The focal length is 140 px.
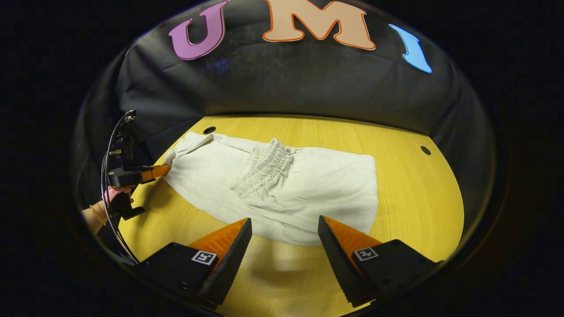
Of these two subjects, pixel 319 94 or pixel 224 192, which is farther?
pixel 319 94

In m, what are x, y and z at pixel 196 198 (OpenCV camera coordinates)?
(-0.197, 0.095, 0.269)

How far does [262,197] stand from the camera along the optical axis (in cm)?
26.4

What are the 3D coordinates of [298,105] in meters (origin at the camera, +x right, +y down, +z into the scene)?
(0.057, -0.238, 0.488)

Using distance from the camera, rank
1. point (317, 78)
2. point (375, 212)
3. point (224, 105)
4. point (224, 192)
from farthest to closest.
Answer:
1. point (224, 105)
2. point (317, 78)
3. point (224, 192)
4. point (375, 212)

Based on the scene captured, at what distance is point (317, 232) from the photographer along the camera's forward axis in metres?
0.206

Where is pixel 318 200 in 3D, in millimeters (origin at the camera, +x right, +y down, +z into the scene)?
(68, 84, 254)

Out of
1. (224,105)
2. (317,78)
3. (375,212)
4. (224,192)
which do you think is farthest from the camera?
(224,105)

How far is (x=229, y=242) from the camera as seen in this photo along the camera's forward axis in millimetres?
95

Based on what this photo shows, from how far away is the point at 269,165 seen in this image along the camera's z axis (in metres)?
0.290

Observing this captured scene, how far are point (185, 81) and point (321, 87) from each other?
547mm

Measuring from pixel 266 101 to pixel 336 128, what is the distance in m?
0.283

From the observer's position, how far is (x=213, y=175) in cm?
31.4

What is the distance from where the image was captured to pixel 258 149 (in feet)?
1.128

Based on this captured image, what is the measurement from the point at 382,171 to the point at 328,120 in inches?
11.82

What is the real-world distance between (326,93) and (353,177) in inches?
13.49

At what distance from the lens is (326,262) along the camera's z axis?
0.167 meters

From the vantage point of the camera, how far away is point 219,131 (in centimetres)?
47.8

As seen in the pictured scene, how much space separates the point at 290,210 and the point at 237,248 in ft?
0.522

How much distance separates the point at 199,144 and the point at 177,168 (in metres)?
0.115

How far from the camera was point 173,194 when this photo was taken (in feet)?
0.919

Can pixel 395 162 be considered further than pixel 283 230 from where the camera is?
Yes
